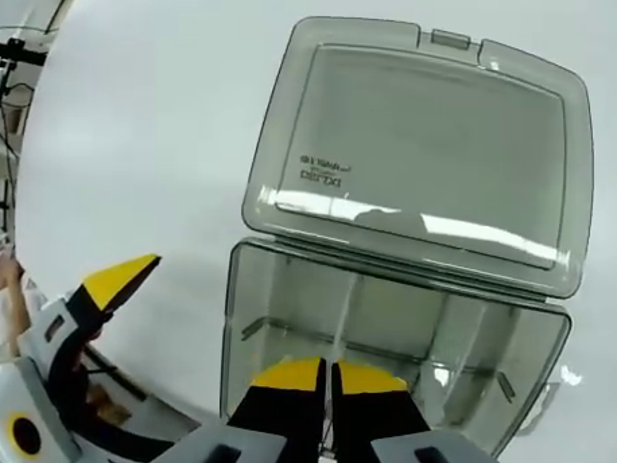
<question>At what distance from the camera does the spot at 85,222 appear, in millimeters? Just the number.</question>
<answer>236</answer>
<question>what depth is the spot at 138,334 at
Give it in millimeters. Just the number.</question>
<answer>219</answer>
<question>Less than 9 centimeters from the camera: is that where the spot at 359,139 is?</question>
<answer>no</answer>
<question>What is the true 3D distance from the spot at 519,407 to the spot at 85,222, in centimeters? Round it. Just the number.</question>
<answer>38</answer>
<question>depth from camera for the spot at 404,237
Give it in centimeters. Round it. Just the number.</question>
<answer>12</answer>
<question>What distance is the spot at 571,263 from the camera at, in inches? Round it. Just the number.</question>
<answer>3</answer>
